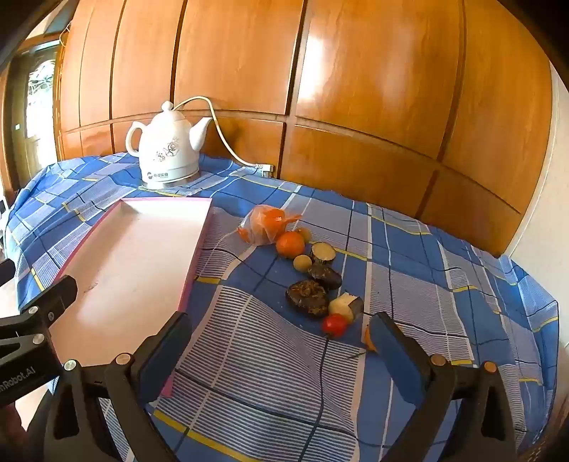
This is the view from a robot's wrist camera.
Is the small yellow fruit near (302, 263) more distant from the camera than 50 cm? Write 1 for yes and 0 for no.
Answer:
0
Please verify whether the lens is less than 30 cm from the small red tomato near (334, 324). Write 1 for yes and 0 for no.
Answer:
1
Range to pixel (458, 188) in centimetres? Just the number.
Answer:
40.5
How far from the camera would you say pixel (291, 434) is in centimetres? Just the number.
Answer:
12.2
Which lies at a shorter distance from the camera: pixel (388, 149) or pixel (410, 323)?
Answer:
pixel (410, 323)
Tell me the distance from the viewpoint to pixel (399, 260). I need it in centimetres. Just the number.
Answer:
33.5
distance camera pixel (175, 304)
I need it in centimetres. Just the number.
Answer:
20.7
